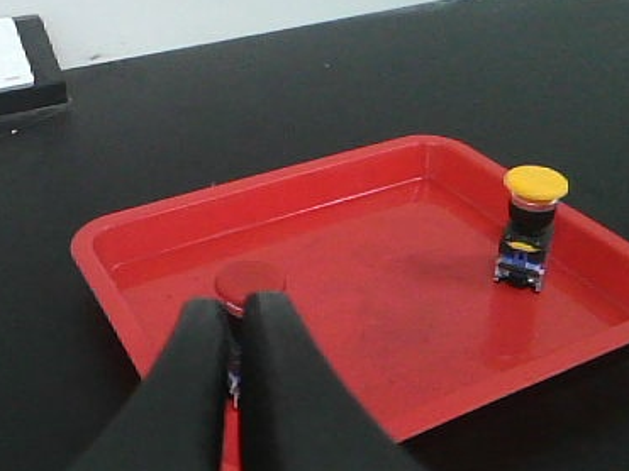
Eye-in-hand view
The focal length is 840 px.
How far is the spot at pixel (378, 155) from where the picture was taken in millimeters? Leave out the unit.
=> 677
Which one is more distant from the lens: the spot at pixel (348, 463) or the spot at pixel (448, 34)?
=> spot at pixel (448, 34)
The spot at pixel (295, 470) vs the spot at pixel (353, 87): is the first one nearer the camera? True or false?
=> True
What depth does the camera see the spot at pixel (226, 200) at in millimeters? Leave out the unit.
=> 615
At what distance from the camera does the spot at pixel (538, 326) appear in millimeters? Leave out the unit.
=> 552
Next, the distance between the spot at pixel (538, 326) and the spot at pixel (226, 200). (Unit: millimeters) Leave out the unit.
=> 228
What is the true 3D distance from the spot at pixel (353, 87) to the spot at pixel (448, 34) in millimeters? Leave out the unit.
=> 198
